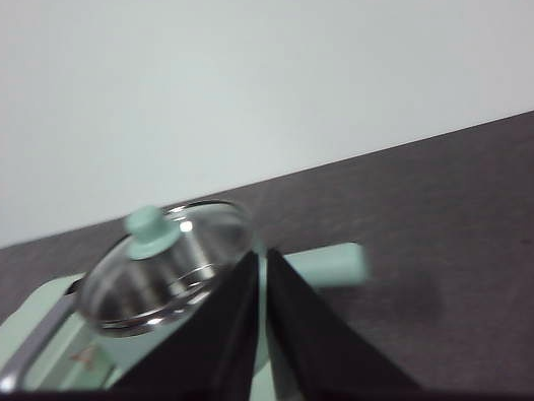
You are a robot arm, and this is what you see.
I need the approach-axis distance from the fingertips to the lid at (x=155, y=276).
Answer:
7 in from the fingertips.
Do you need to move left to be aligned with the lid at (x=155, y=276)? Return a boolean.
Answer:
true
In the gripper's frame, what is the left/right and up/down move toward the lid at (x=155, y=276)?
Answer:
Shift 3 in to the left and 5 in down.
